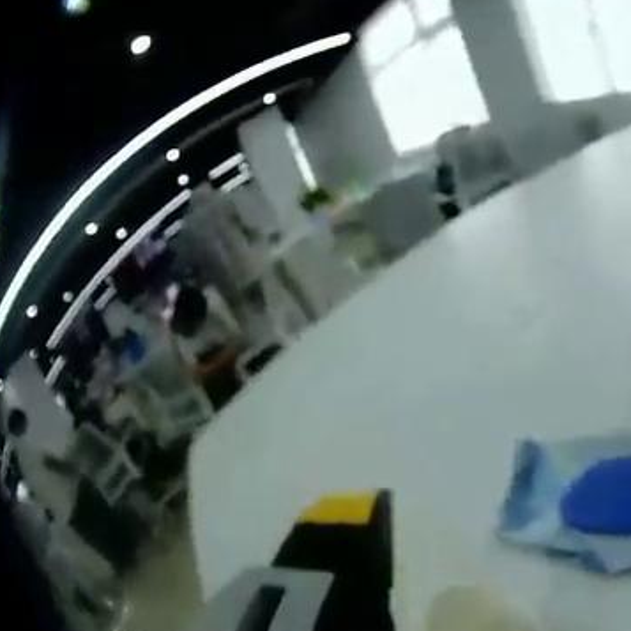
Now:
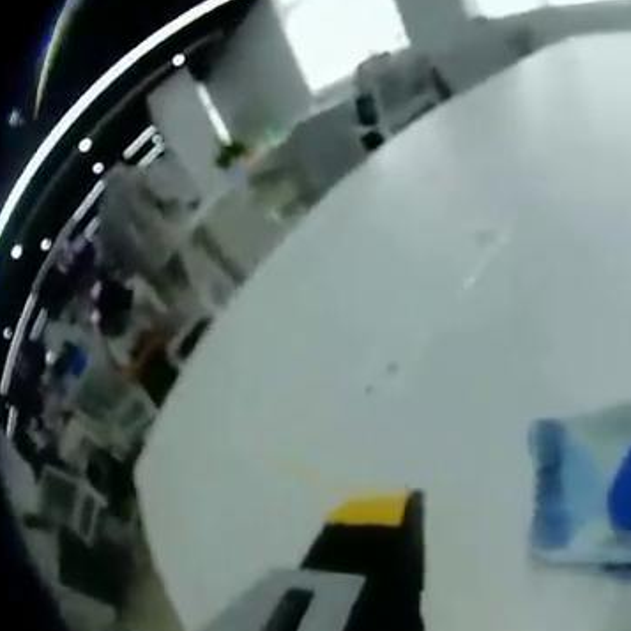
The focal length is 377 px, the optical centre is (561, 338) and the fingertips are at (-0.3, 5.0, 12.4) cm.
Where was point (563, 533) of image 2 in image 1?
[524, 520]
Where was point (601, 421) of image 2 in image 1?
[568, 447]
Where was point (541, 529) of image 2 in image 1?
[509, 514]
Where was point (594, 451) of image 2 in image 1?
[559, 467]
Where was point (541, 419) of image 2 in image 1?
[525, 439]
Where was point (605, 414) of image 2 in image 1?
[572, 442]
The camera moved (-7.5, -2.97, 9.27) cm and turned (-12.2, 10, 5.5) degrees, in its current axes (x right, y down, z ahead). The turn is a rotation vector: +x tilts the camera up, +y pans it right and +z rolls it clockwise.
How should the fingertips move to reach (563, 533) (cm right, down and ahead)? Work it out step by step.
Match in image 1: (524, 520)
Lens distortion: large, but it has little effect on this depth
With the camera's turn undone = (524, 520) rotated by (12.2, -10, -5.5) degrees = (474, 438)
Shift in y = 438 - 533 = -95 px
Pixels from centre = 438 - 338 = 100 px
Depth = (focal length * move down - pixels from centre * move ahead) / shift = (377 * (-2.97) - 100 * 9.27) / (-95) = (-1119.69 - 927) / (-95) = -2046.69 / (-95) = 21.5 cm
Right of the camera ~ 0.1 cm
Down from the camera ~ 12.3 cm
From the fingertips = (right, down, depth) - fingertips = (0.1, 12.3, 21.5) - (-0.3, 5.0, 12.4) = (0.4, 7.3, 9.1) cm
Between the fingers? no
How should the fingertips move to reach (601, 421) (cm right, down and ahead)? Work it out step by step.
Match in image 1: (568, 447)
Lens distortion: small
With the camera's turn undone = (568, 447) rotated by (12.2, -10, -5.5) degrees = (509, 366)
Shift in x = 509 - 601 = -92 px
Pixels from centre = 509 - 561 = -52 px
Depth = (focal length * move right - pixels from centre * move ahead) / shift = (377 * (-7.5) - (-52) * 9.27) / (-92) = (-2827.5 - (-482.04)) / (-92) = -2345.46 / (-92) = 25.5 cm
Right of the camera ~ 2.8 cm
Down from the camera ~ 5.8 cm
From the fingertips = (right, down, depth) - fingertips = (2.8, 5.8, 25.5) - (-0.3, 5.0, 12.4) = (3.1, 0.8, 13.1) cm
Between the fingers? no
